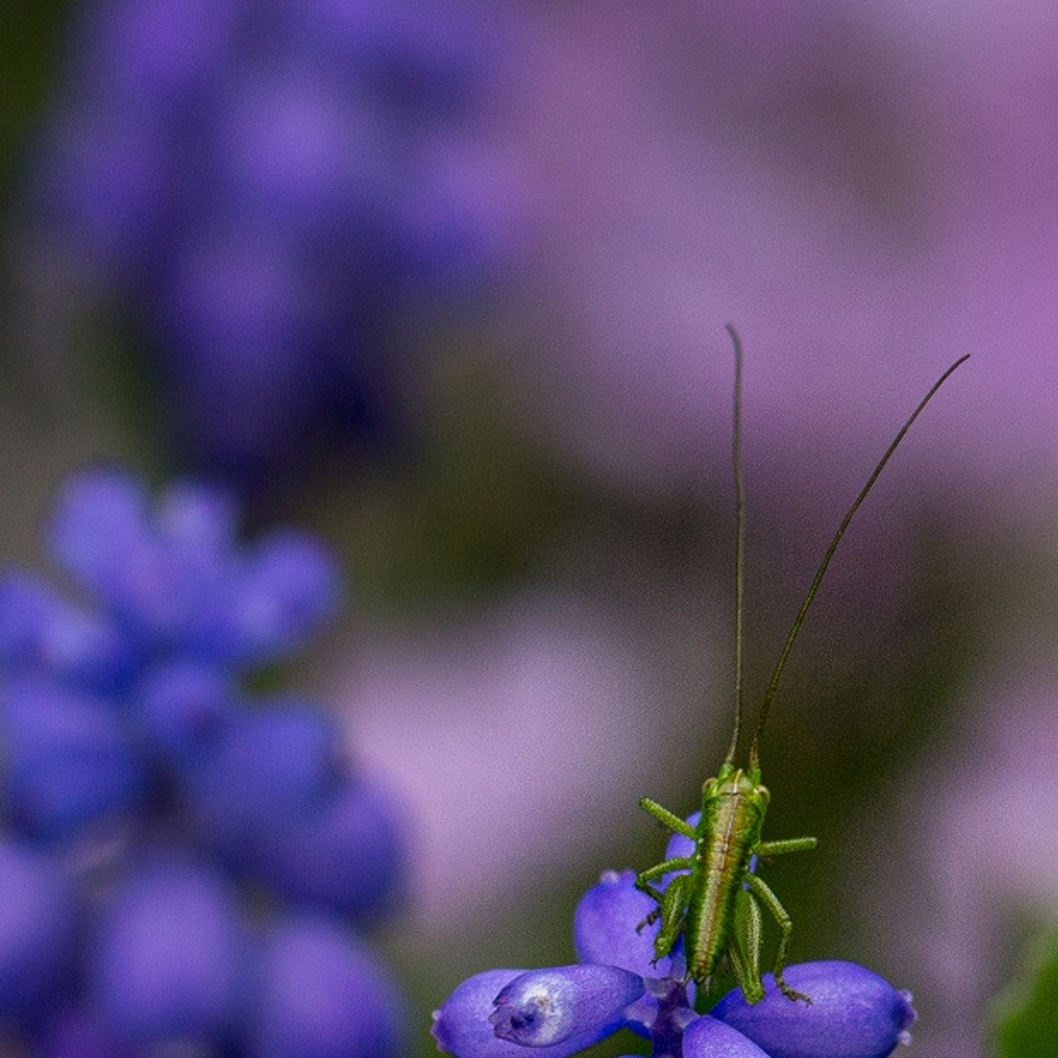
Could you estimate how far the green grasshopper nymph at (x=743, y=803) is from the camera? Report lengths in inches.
3.5 inches
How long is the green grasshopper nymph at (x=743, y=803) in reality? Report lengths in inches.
0.6 inches
